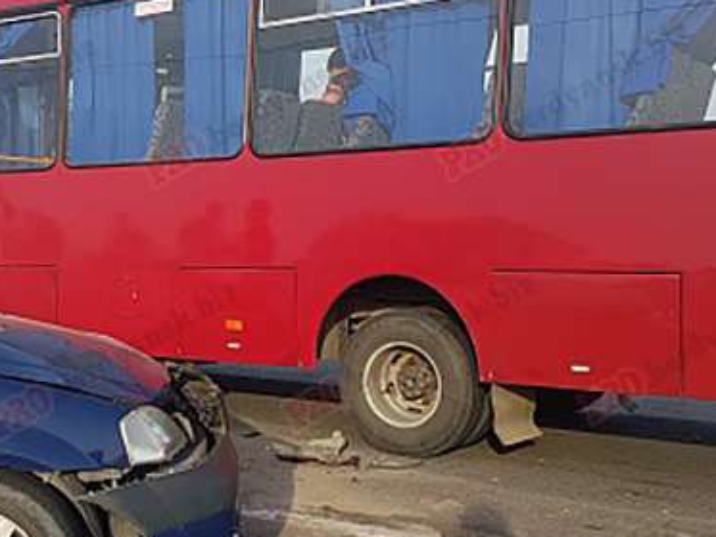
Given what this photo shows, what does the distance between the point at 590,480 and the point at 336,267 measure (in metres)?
1.87

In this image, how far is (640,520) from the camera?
5.40 m

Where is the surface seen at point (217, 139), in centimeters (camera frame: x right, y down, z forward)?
(-93, -86, 722)

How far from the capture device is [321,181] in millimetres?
6747

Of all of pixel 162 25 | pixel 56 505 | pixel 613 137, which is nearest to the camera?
pixel 56 505

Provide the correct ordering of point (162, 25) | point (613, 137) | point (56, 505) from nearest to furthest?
point (56, 505) → point (613, 137) → point (162, 25)

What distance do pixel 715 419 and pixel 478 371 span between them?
2.71 meters

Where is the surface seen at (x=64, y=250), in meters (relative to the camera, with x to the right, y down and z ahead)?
(-2.14, -0.13, 7.88)

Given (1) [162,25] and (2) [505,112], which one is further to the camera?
(1) [162,25]

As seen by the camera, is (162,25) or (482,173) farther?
(162,25)

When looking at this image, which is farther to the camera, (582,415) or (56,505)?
(582,415)

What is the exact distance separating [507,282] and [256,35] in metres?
2.35

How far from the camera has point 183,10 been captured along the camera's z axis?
290 inches

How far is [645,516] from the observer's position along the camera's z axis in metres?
5.48

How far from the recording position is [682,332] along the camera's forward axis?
567 centimetres

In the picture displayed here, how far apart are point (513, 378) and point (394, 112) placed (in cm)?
171

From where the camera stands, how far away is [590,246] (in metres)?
5.87

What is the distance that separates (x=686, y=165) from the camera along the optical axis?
565 centimetres

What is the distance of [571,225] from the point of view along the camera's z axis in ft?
19.4

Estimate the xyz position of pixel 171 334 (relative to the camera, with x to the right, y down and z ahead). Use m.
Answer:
(-1.26, 0.45, 7.40)

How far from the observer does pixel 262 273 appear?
6.97 metres

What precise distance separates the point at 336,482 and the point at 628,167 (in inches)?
87.8

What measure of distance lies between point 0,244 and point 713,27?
5250 millimetres
